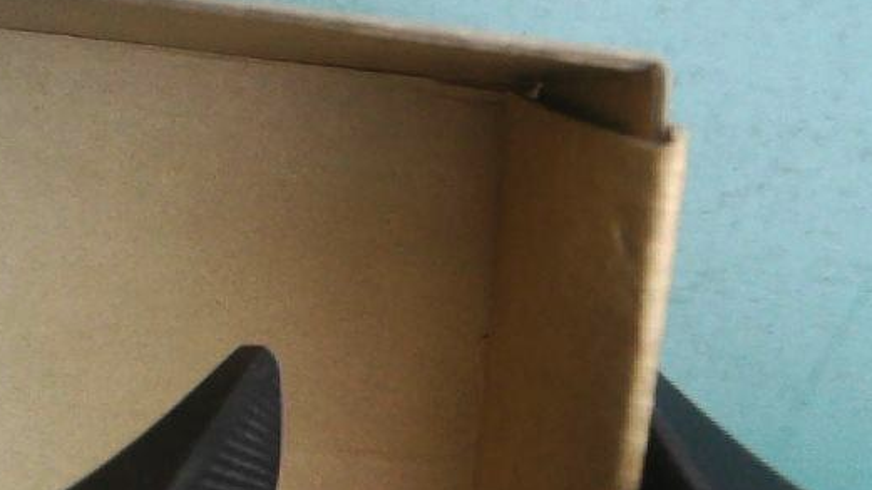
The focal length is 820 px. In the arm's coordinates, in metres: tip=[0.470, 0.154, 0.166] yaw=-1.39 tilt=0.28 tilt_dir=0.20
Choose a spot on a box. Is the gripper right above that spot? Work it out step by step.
Box: at (149, 179)
Spot straight below the gripper: (434, 308)
Offset right in the picture: about -0.063 m
Offset up in the picture: about 0.028 m
Picture right, in the arm's axes = (cos(yaw), sin(yaw)) = (cos(-1.39), sin(-1.39)) = (0.180, -0.984)
Picture up, in the arm's axes = (-sin(yaw), cos(yaw)) = (0.984, 0.180)
Move = offset right * picture right + offset up * picture up = -0.063 * (0.180, -0.984) + 0.028 * (0.984, 0.180) = (0.016, 0.067) m
Goal = tip + move = (0.470, 0.154) + (0.016, 0.067) = (0.486, 0.221) m
Length of the move = sqrt(0.016^2 + 0.067^2) = 0.069 m
Lined up (within 0.02 m)? 0.069 >= 0.02, so no
